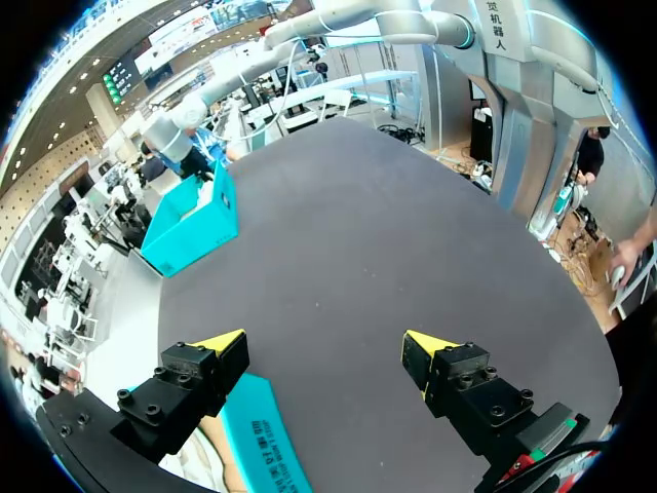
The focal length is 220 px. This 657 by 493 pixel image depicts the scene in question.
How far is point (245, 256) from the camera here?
1.741ft

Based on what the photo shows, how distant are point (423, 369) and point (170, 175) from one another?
2948 mm

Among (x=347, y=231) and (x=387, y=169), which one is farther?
(x=387, y=169)

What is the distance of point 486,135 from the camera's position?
4.519ft

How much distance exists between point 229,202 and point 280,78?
287.9 centimetres

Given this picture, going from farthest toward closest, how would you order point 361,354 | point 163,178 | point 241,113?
point 241,113, point 163,178, point 361,354

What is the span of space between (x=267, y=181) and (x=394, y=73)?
246.3cm

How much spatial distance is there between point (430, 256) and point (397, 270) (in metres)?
0.075

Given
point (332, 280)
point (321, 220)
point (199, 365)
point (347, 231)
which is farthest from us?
point (321, 220)

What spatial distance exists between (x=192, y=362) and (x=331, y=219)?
48.9 cm

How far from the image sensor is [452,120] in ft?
5.304

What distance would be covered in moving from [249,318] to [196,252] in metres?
0.308

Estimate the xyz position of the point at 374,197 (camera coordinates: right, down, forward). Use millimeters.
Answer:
(122, -139, 539)

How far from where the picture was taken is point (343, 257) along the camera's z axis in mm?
448

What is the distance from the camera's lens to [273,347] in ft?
1.189

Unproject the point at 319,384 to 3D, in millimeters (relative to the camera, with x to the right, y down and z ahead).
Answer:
(-11, 214, 303)

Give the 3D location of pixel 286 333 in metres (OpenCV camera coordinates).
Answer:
(-0.073, 0.150, 0.375)

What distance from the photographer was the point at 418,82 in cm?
187.1

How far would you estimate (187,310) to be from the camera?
0.470 m

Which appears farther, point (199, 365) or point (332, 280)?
point (332, 280)

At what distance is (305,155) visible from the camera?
804mm

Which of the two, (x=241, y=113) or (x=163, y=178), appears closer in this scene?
(x=163, y=178)

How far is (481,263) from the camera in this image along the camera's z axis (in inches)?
13.67
